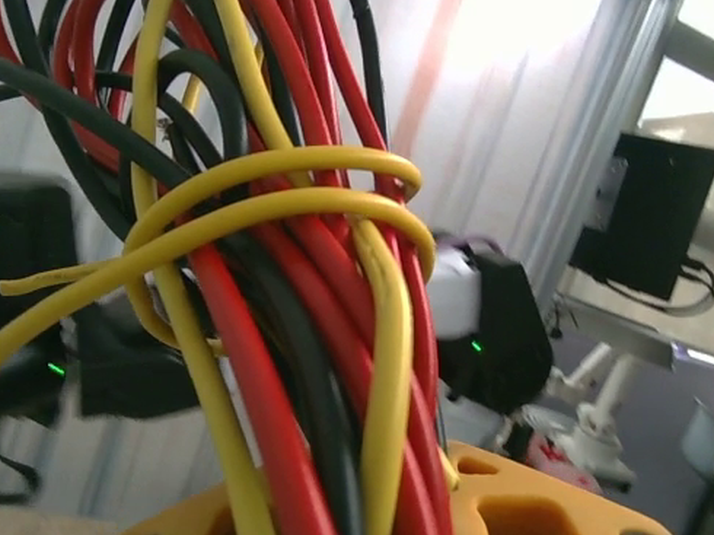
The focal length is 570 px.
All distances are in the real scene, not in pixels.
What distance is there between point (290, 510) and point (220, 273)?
0.029 meters

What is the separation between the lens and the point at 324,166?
7.2cm

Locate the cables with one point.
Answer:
(292, 276)

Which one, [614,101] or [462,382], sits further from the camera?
[614,101]

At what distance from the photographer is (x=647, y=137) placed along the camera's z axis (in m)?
0.834

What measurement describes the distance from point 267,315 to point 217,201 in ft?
0.055

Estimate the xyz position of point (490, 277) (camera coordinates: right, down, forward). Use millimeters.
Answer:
(89, 7, 378)

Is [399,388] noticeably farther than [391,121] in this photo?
No

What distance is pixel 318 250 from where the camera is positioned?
6.9 cm

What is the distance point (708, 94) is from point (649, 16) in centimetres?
193.4

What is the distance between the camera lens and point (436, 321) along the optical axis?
385 millimetres

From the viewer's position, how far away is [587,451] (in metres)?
1.271

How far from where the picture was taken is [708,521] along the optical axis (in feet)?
7.849

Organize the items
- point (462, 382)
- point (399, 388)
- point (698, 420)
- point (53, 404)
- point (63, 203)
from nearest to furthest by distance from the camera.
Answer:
point (399, 388), point (63, 203), point (53, 404), point (462, 382), point (698, 420)

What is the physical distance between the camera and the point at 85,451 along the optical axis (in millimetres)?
713

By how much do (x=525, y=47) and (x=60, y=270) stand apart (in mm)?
659

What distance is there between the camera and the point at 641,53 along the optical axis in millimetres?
762

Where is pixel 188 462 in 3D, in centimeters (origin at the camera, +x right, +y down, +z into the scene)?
(-21.7, 25.2, 74.5)
